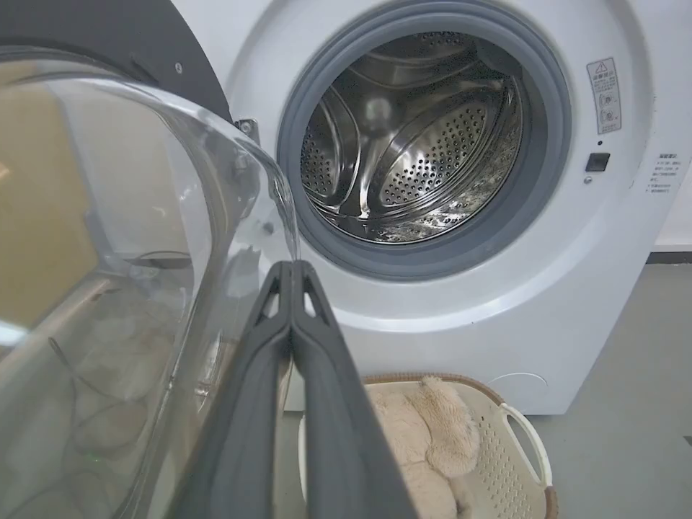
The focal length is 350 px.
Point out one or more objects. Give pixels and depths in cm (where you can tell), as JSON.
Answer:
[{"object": "door glass", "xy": [21, 252]}, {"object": "machine", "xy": [489, 303], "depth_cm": 53.9}]

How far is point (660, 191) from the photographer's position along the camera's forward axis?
438 millimetres

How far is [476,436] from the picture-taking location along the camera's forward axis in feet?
1.607

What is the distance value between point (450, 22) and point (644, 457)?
74.6 centimetres

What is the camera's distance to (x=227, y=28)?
32.9cm

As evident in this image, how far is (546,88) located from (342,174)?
0.479 metres

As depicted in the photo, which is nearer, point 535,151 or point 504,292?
point 535,151

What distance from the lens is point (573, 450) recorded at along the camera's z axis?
25.38 inches

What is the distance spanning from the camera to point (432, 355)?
0.574m

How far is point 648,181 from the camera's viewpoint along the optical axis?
1.411 ft

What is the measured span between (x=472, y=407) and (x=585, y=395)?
31.7cm

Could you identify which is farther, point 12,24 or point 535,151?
point 535,151

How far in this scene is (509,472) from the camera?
1.659ft

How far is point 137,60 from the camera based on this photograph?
202mm

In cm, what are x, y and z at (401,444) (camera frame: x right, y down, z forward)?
(7.3, 24.9, 49.2)

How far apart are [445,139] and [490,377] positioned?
459 mm

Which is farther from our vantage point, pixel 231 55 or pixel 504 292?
pixel 504 292

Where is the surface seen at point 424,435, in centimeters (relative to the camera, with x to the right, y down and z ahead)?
(10.6, 24.2, 50.6)
